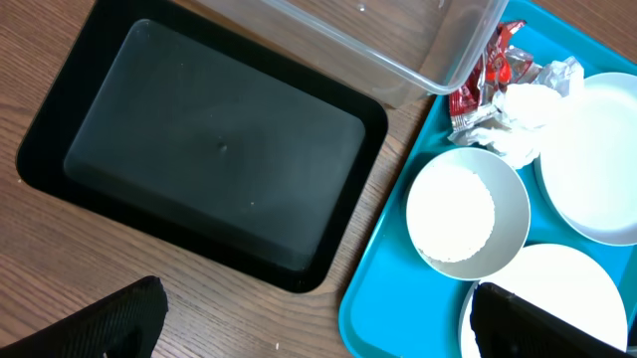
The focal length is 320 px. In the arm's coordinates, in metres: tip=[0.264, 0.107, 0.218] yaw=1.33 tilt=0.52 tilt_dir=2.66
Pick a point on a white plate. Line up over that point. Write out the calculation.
White plate: pixel (587, 163)
Spot straight below the gripper: (287, 225)
Error right in the picture ≈ 0.333 m
Error up in the picture ≈ 0.068 m
Picture right, in the arm's axes = (cos(yaw), sin(yaw)) = (cos(1.33), sin(1.33)) = (0.238, 0.971)
Picture up, in the arm's axes = (-sin(yaw), cos(yaw)) = (-0.971, 0.238)
Move = error right × picture right + error up × picture up = 0.333 × (0.238, 0.971) + 0.068 × (-0.971, 0.238) = (0.013, 0.340) m
Target = tip + move = (0.264, 0.107) + (0.013, 0.340) = (0.277, 0.447) m
Distance to move = √(0.013² + 0.340²) = 0.340 m
Lined up before the move (within 0.02 m)? 0.340 ≥ 0.02, so no
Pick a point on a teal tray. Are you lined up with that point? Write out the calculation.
Teal tray: pixel (399, 314)
Spot straight below the gripper: (287, 225)
Error right in the picture ≈ 0.115 m
Error up in the picture ≈ -0.091 m
Picture right, in the arm's axes = (cos(yaw), sin(yaw)) = (cos(1.33), sin(1.33)) = (0.238, 0.971)
Picture up, in the arm's axes = (-sin(yaw), cos(yaw)) = (-0.971, 0.238)
Move = error right × picture right + error up × picture up = 0.115 × (0.238, 0.971) + (-0.091) × (-0.971, 0.238) = (0.116, 0.090) m
Target = tip + move = (0.264, 0.107) + (0.116, 0.090) = (0.380, 0.197) m
Distance to move = √(0.116² + 0.090²) = 0.147 m
Lined up (within 0.02 m)? 0.147 ≥ 0.02, so no
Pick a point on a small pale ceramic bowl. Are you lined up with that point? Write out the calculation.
Small pale ceramic bowl: pixel (501, 179)
Spot straight below the gripper: (287, 225)
Error right in the picture ≈ 0.205 m
Error up in the picture ≈ 0.046 m
Picture right, in the arm's axes = (cos(yaw), sin(yaw)) = (cos(1.33), sin(1.33)) = (0.238, 0.971)
Picture up, in the arm's axes = (-sin(yaw), cos(yaw)) = (-0.971, 0.238)
Move = error right × picture right + error up × picture up = 0.205 × (0.238, 0.971) + 0.046 × (-0.971, 0.238) = (0.004, 0.210) m
Target = tip + move = (0.264, 0.107) + (0.004, 0.210) = (0.268, 0.317) m
Distance to move = √(0.004² + 0.210²) = 0.210 m
Lined up (within 0.02 m)? 0.210 ≥ 0.02, so no
